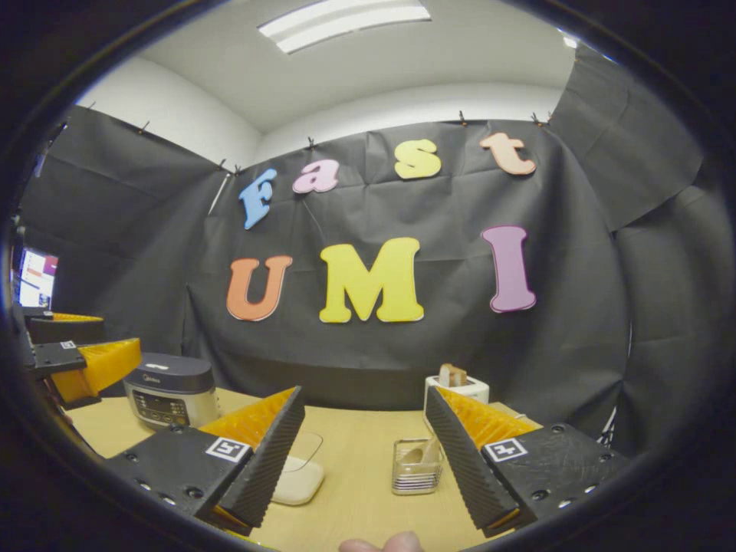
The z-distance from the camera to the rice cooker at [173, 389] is 339 millimetres.
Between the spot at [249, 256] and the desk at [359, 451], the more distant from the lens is the spot at [249, 256].
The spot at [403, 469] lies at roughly 283 millimetres from the camera.
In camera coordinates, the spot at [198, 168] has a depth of 1132 millimetres.
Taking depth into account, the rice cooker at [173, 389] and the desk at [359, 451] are 443 millimetres apart.
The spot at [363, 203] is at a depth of 977 millimetres.
